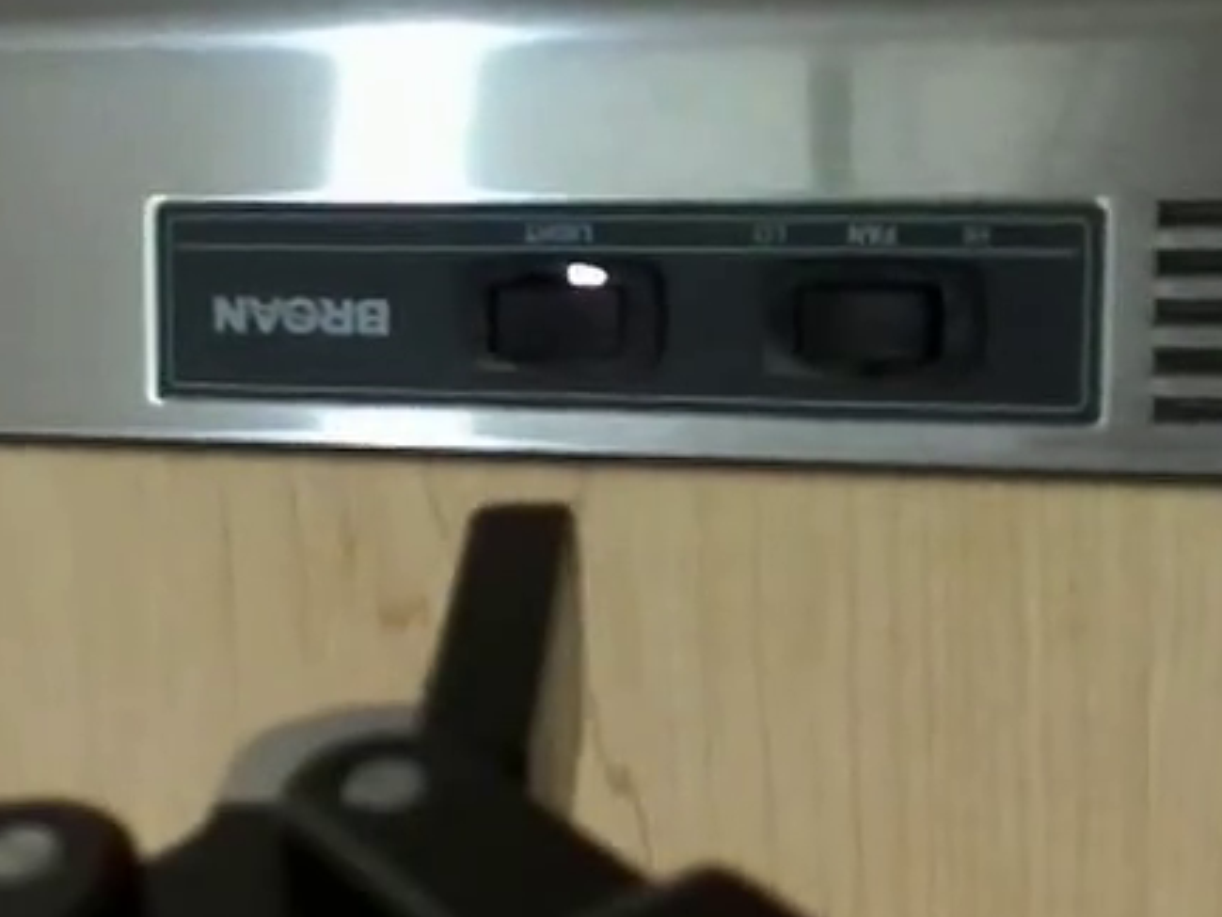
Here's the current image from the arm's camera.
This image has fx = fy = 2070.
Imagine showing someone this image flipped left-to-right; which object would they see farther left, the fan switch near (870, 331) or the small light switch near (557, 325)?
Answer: The fan switch.
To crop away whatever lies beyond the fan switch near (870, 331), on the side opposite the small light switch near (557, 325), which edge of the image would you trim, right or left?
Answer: Right.
